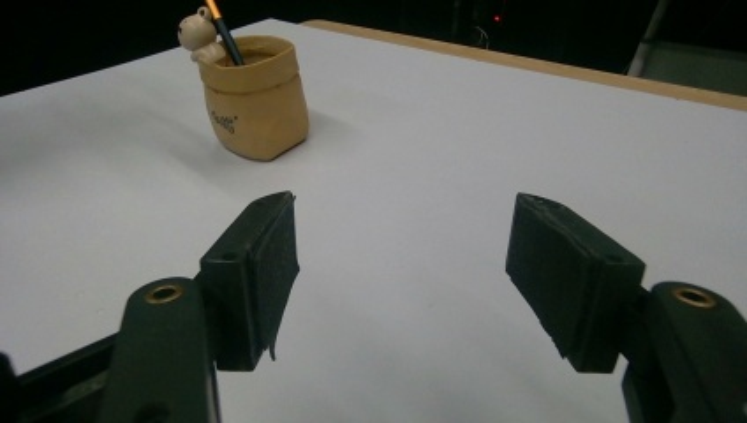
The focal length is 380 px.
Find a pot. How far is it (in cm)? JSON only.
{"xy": [256, 97], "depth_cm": 27.5}
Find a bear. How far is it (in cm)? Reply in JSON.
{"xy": [199, 36], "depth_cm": 27.3}
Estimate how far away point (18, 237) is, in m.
0.253
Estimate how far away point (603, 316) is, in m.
0.072
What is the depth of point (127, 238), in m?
0.245
